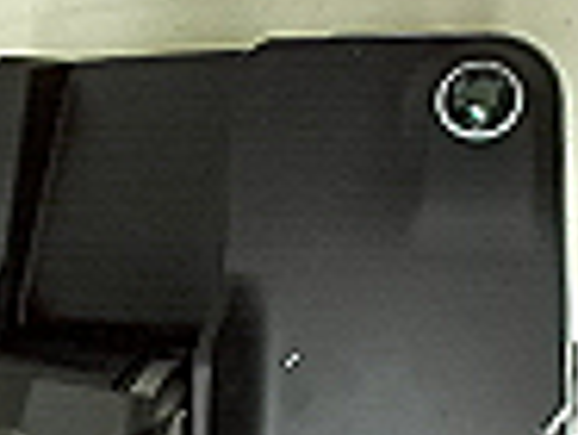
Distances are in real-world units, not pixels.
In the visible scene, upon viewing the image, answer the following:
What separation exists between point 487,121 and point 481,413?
18.8 cm

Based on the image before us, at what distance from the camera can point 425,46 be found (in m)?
0.39

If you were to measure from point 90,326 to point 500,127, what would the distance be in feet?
1.12

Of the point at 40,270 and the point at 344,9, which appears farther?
the point at 344,9

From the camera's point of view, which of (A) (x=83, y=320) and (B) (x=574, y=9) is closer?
(A) (x=83, y=320)

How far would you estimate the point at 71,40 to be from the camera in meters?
0.77

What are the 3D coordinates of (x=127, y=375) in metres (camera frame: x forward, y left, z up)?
(0.338, 0.098, -0.096)

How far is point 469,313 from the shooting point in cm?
37.2

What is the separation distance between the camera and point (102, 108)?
19.65 inches

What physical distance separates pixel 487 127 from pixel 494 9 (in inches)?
13.63

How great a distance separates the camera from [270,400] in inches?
14.86

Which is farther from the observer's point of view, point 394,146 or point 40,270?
point 40,270

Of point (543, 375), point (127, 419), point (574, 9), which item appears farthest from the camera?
point (574, 9)

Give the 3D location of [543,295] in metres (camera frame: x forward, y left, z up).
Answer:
(0.365, -0.163, -0.050)

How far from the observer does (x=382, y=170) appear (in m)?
0.39

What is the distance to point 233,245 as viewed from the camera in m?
0.40

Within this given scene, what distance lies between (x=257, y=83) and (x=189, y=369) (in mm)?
208

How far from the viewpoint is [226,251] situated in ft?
1.31

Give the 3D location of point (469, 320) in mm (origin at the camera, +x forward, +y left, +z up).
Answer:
(372, -117, -67)

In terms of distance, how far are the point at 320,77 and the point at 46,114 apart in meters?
0.25

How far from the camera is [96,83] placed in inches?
19.95

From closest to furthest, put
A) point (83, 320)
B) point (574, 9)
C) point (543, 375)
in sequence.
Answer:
point (543, 375), point (83, 320), point (574, 9)

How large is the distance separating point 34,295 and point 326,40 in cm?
31.8
